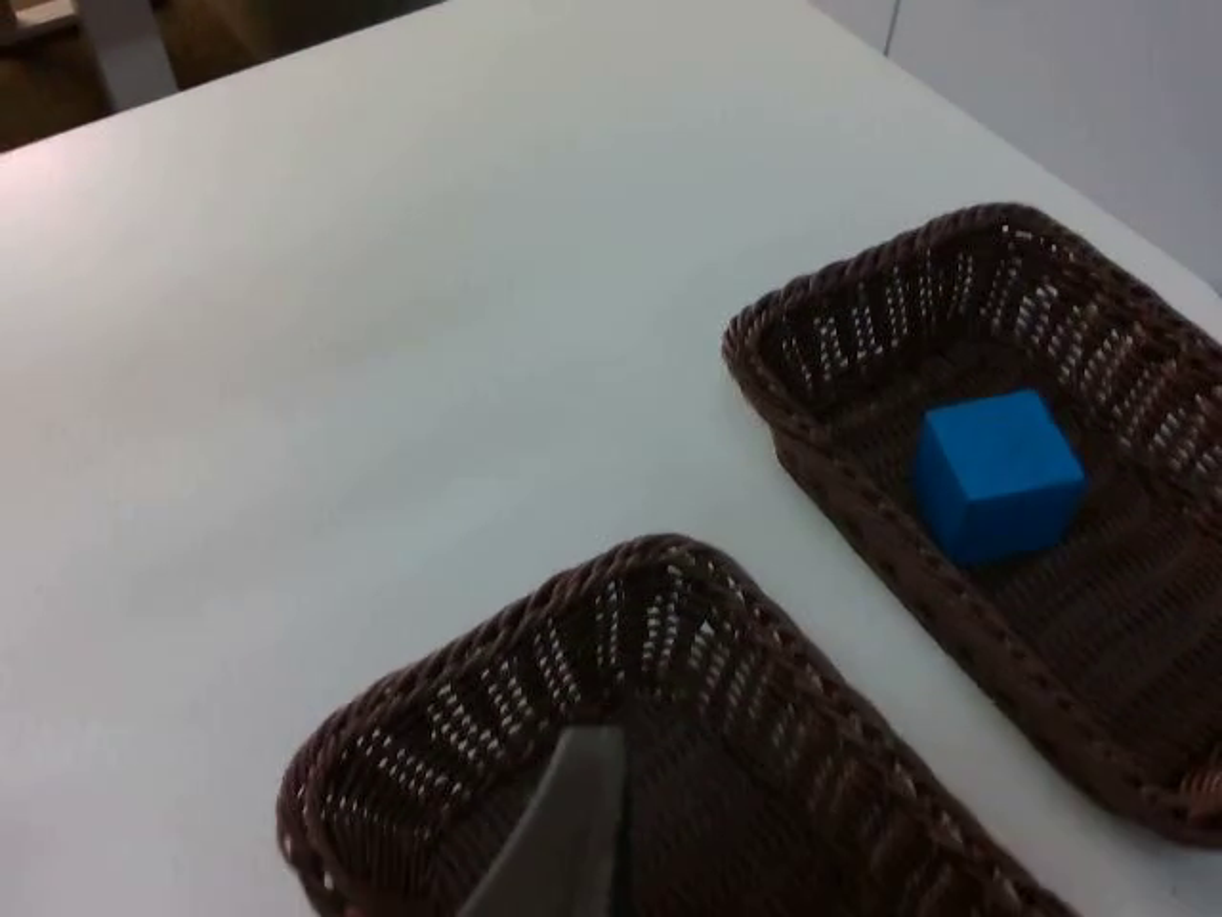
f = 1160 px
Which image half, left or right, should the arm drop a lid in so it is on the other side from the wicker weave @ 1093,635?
left

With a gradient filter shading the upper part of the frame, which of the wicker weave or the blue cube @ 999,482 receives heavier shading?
the blue cube

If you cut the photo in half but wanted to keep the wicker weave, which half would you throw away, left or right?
left

